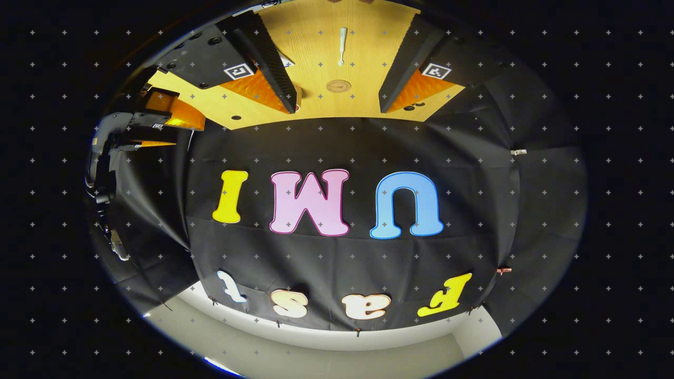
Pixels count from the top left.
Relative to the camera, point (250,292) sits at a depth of 692mm.
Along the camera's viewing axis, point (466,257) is 628mm out.
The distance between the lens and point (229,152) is 766mm.
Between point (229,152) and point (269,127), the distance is 275mm.
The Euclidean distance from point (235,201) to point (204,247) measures 443mm.
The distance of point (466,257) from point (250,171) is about 1238mm.
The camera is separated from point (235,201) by 730mm.
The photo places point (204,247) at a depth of 720mm.
